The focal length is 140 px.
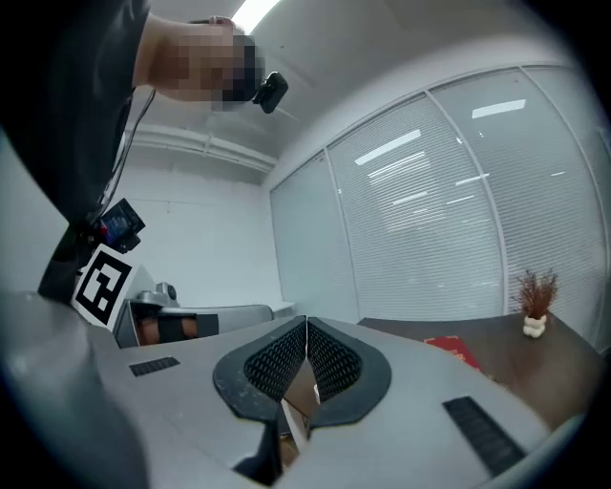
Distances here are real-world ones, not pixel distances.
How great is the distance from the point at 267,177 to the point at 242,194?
1.585 feet

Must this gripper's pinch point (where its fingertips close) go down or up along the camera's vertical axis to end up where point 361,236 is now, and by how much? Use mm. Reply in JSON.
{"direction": "up", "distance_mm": 125}

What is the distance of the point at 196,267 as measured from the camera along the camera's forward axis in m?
1.377

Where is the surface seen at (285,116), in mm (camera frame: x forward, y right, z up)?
(1776, -314, 2002)

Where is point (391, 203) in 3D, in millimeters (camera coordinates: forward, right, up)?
(926, 616, 298)

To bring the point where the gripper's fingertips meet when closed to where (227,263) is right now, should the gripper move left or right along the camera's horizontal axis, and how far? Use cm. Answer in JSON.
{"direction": "left", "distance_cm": 93.9}

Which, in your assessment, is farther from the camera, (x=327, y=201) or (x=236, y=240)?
(x=236, y=240)

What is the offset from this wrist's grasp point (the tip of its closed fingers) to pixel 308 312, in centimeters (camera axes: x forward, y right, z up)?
(143.7, 3.7, -71.1)

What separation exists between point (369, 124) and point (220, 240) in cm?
199.7

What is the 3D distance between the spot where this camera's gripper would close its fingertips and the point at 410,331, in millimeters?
902

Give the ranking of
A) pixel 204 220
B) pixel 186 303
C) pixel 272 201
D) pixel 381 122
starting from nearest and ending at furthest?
pixel 381 122, pixel 186 303, pixel 204 220, pixel 272 201

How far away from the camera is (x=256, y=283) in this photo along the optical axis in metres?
1.751

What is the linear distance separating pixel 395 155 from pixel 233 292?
2093 mm

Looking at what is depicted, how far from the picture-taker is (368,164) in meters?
1.031

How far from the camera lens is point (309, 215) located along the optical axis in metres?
1.507

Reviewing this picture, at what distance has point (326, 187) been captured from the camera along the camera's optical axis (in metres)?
1.339

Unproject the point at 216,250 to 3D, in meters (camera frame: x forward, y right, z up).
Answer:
(1.559, -1.074, -0.064)

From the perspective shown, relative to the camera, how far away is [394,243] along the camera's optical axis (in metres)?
0.922

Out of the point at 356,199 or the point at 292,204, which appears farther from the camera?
the point at 292,204

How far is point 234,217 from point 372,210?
165.6 centimetres

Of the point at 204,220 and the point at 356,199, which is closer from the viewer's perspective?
the point at 356,199

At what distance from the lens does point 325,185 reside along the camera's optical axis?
1354 mm

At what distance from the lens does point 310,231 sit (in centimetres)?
149.8

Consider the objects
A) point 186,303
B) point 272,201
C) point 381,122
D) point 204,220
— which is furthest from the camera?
point 272,201

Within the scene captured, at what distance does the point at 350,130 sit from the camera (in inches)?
43.50

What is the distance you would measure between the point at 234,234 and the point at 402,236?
1800 mm

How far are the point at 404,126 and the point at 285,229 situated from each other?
159.4 centimetres
